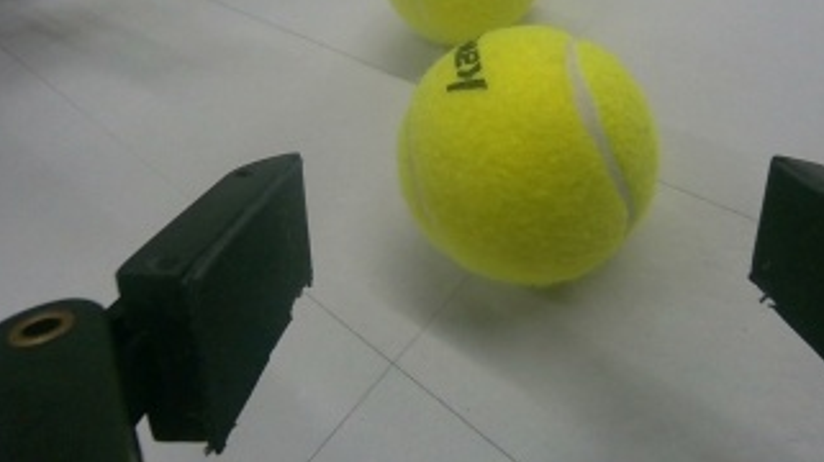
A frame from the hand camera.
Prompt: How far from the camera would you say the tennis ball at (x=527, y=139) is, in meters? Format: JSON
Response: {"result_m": 0.118}

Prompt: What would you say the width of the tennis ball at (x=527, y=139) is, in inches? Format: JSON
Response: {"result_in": 2.4}

